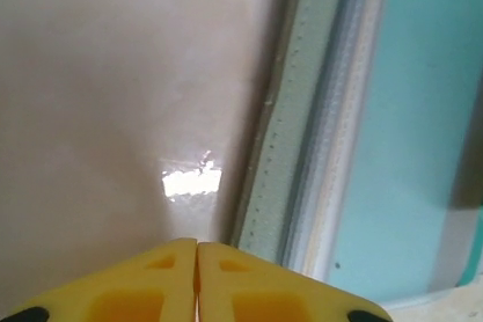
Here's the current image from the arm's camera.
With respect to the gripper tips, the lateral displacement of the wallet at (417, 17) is 4.9cm to the right.
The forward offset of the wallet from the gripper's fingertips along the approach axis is 3.1cm.
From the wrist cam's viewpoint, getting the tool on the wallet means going up.
